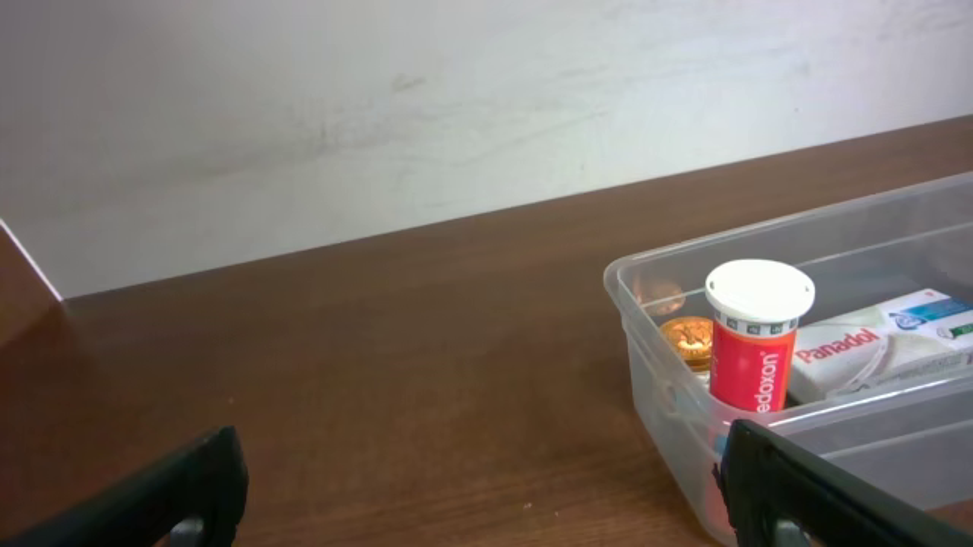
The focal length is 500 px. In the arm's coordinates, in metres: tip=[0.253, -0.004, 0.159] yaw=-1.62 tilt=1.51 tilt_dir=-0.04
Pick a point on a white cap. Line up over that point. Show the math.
White cap: pixel (757, 289)
Spot straight below the gripper: below the image
Error right in the image ≈ 0.092 m
Error up in the image ≈ 0.083 m
Image right, in the arm's axes = (cos(yaw), sin(yaw)) = (cos(-1.62), sin(-1.62)) = (-0.049, -0.999)
Image up, in the arm's axes = (-sin(yaw), cos(yaw)) = (0.999, -0.049)
Move = error right × image right + error up × image up = 0.092 × (-0.049, -0.999) + 0.083 × (0.999, -0.049) = (0.078, -0.096) m
New position = tip + move = (0.253, -0.004) + (0.078, -0.096) = (0.331, -0.100) m
Distance to move = √(0.078² + (-0.096)²) = 0.124 m
Lined up already (within 0.02 m)? 0.124 ≥ 0.02, so no
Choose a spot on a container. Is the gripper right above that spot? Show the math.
Container: pixel (879, 245)
Spot straight below the gripper: below the image
Error right in the image ≈ 0.227 m
Error up in the image ≈ 0.204 m
Image right, in the arm's axes = (cos(yaw), sin(yaw)) = (cos(-1.62), sin(-1.62)) = (-0.049, -0.999)
Image up, in the arm's axes = (-sin(yaw), cos(yaw)) = (0.999, -0.049)
Move = error right × image right + error up × image up = 0.227 × (-0.049, -0.999) + 0.204 × (0.999, -0.049) = (0.193, -0.237) m
New position = tip + move = (0.253, -0.004) + (0.193, -0.237) = (0.446, -0.241) m
Distance to move = √(0.193² + (-0.237)²) = 0.306 m
Lined up (within 0.02 m)? 0.306 ≥ 0.02, so no
